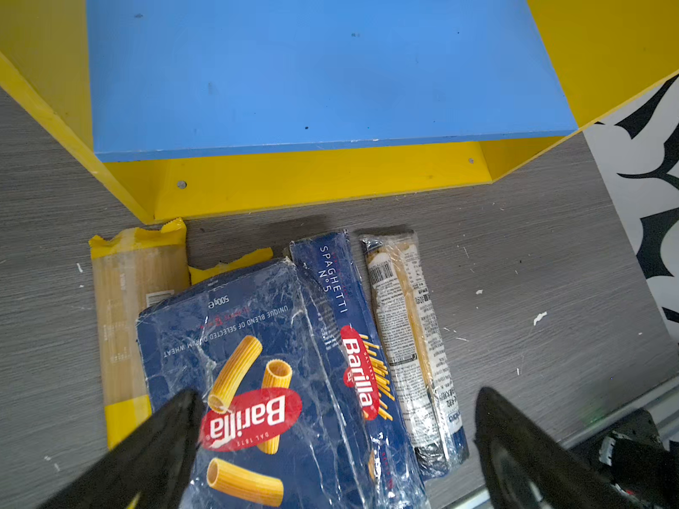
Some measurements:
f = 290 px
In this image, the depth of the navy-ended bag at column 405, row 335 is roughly 13.7 inches.
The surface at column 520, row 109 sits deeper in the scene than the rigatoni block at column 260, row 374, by 3.9 inches.
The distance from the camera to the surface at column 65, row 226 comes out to 11.4 inches.
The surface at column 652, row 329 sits 20.4 inches from the camera.
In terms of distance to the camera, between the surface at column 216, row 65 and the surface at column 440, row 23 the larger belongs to the surface at column 440, row 23.
